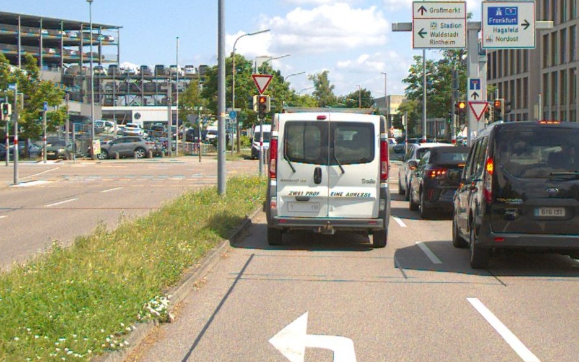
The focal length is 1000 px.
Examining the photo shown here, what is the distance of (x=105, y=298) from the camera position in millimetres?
8225

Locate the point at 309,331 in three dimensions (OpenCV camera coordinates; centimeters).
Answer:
(17, 120, 839)

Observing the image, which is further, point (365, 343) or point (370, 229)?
point (370, 229)

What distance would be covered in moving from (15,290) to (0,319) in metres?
0.84

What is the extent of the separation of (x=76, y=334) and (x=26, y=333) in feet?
1.62

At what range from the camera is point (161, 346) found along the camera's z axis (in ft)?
25.3

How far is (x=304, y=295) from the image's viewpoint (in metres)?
10.3

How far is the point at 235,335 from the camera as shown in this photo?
8.08m

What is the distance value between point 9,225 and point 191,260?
929 centimetres

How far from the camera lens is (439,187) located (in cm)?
2105

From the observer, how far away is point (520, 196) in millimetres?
12132

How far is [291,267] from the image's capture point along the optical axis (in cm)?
1269

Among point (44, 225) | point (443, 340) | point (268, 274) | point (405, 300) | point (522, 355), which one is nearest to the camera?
point (522, 355)

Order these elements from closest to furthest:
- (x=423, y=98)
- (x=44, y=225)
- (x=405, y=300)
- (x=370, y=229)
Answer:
(x=405, y=300), (x=370, y=229), (x=44, y=225), (x=423, y=98)

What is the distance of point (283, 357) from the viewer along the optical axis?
23.9 ft

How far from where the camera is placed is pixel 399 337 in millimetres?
8154

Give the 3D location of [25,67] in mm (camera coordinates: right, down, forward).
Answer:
(-17519, -7212, 67235)

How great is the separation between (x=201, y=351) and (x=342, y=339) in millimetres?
1149

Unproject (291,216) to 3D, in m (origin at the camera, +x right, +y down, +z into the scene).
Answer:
(0.04, 0.50, 14.77)

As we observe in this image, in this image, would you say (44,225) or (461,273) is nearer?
(461,273)

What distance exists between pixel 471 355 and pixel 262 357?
5.07 ft

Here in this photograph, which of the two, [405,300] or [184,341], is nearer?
[184,341]

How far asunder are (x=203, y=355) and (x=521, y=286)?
510cm
